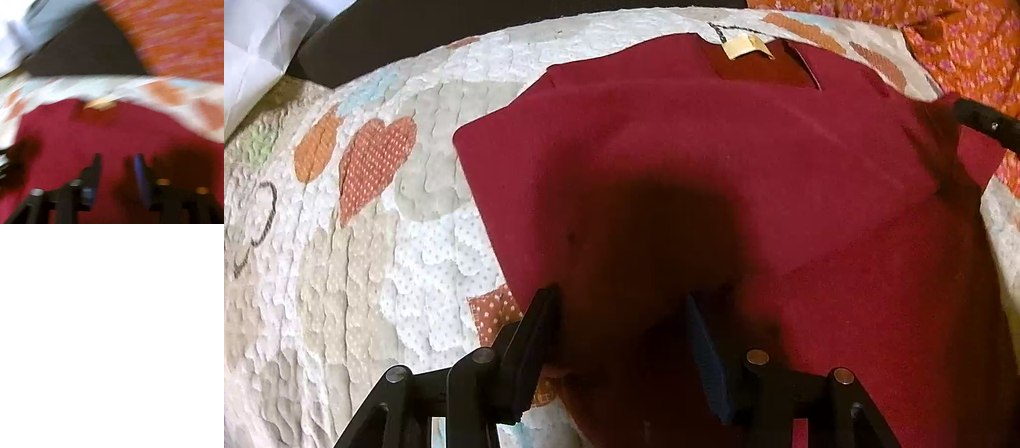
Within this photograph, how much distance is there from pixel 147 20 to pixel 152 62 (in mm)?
126

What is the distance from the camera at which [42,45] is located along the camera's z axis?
17.42 inches

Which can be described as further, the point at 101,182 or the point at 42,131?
the point at 42,131

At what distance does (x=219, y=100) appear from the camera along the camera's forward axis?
0.237 metres

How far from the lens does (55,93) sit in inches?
14.87

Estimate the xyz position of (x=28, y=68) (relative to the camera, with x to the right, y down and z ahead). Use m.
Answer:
(-0.417, -0.229, 0.538)

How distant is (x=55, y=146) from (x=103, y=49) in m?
0.297

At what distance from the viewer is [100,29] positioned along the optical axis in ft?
1.055

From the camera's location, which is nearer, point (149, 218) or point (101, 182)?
point (149, 218)

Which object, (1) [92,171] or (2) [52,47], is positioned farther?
(2) [52,47]

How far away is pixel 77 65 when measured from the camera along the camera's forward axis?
429mm

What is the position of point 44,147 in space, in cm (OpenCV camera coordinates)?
(-14.2, 7.0, 24.1)

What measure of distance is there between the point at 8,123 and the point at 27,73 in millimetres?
343

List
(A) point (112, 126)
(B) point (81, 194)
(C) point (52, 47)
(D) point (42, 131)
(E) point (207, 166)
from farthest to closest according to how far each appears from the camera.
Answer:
1. (C) point (52, 47)
2. (D) point (42, 131)
3. (A) point (112, 126)
4. (E) point (207, 166)
5. (B) point (81, 194)

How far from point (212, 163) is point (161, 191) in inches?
5.82

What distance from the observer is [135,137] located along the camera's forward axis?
0.213m

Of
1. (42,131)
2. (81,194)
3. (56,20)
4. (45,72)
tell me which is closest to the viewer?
(81,194)

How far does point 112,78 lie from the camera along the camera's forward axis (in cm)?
38.6

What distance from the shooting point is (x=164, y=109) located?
0.252m

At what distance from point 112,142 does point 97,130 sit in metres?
0.041

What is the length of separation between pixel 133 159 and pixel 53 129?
0.183 meters

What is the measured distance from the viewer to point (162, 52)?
12.29 inches

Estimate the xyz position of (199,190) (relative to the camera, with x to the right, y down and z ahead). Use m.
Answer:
(0.056, 0.049, 0.059)
